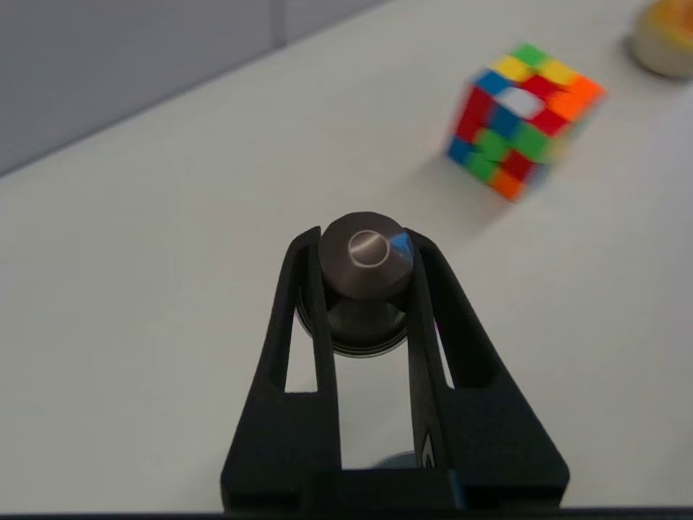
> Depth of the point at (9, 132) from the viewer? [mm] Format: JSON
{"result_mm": 264}
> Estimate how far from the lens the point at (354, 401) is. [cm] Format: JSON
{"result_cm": 22.6}
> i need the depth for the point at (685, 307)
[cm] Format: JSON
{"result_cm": 26.4}
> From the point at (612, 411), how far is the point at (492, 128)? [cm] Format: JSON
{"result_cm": 16.3}
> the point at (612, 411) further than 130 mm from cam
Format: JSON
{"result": true}
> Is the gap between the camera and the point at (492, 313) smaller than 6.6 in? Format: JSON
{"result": false}
